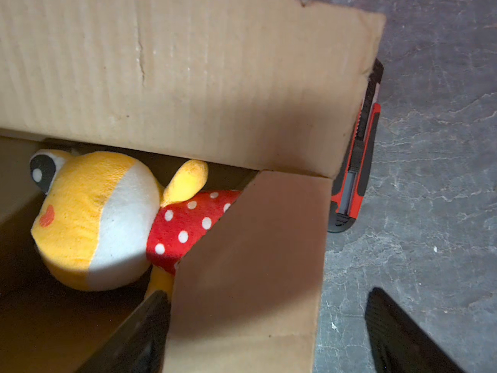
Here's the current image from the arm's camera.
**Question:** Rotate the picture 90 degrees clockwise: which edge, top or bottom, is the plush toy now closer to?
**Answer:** Top

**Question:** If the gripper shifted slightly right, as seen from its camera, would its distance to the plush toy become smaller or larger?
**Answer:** Larger

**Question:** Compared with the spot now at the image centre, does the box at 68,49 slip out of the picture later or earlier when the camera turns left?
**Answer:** Later

